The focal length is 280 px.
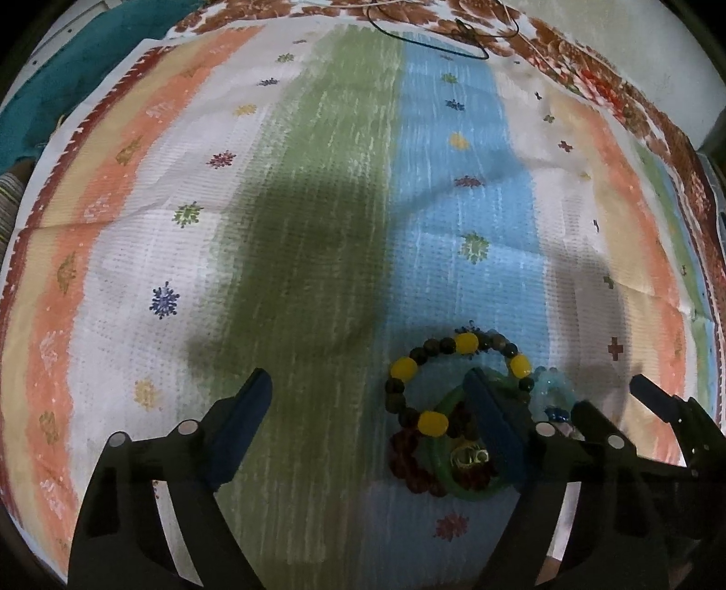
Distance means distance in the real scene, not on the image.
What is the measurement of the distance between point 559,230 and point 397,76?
0.222 metres

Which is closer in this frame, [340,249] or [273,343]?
[273,343]

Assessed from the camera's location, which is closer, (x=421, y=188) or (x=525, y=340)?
(x=525, y=340)

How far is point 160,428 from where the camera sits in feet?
0.371

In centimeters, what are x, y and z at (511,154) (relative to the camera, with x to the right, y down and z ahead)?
(13.2, -13.3, 20.6)

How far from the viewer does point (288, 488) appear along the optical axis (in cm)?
11.6

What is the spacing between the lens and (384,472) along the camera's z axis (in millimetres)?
126

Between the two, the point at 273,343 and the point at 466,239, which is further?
the point at 466,239

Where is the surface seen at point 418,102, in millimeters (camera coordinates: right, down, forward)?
(48, -186, 213)

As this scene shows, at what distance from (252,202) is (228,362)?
0.330 feet

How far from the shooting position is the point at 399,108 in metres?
0.206

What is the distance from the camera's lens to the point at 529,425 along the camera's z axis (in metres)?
0.071

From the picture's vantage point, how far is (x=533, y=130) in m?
0.227

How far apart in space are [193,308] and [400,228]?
0.436ft

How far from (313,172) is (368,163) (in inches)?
1.56

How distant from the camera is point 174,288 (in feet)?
0.454

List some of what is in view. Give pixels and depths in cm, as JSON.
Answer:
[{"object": "striped cloth", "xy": [317, 204], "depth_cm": 16.7}]

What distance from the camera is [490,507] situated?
0.124m
